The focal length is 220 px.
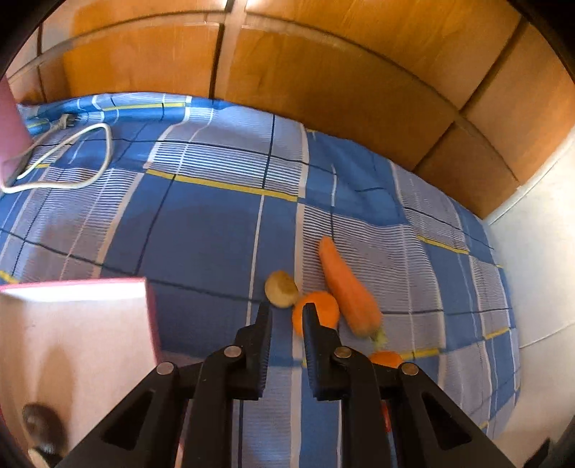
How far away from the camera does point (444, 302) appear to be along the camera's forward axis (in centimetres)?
23.2

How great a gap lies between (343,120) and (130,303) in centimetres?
34.7

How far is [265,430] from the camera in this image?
119mm

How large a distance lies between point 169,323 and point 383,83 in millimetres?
380

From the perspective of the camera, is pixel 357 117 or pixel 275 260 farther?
pixel 357 117

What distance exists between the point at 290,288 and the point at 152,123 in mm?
279

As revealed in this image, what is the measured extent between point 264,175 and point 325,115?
0.161 m

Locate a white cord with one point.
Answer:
(108, 147)

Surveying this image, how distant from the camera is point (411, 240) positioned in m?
0.235

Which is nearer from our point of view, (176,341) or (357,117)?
(176,341)

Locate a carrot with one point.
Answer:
[346, 288]

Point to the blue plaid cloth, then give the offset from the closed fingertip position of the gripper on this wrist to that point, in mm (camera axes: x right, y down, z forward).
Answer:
(201,230), offset (-72, -52, 51)

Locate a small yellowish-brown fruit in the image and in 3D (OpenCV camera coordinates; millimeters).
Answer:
(281, 289), at (-3, 28, 160)

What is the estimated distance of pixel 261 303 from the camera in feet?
0.557

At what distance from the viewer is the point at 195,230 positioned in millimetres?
179

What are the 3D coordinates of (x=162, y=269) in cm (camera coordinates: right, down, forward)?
(-9.7, 1.5, 15.4)

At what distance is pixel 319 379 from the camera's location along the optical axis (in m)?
0.065

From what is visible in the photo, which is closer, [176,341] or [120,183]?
[176,341]

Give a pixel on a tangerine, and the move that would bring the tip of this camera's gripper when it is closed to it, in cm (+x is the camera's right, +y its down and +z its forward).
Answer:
(326, 306), offset (3.0, 0.5, 2.6)

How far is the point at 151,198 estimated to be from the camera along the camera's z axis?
0.176 meters

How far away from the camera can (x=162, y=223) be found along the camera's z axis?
0.171m

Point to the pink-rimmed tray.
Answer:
(149, 309)

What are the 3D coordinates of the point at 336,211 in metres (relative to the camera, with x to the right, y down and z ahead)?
(0.056, -0.043, 0.236)
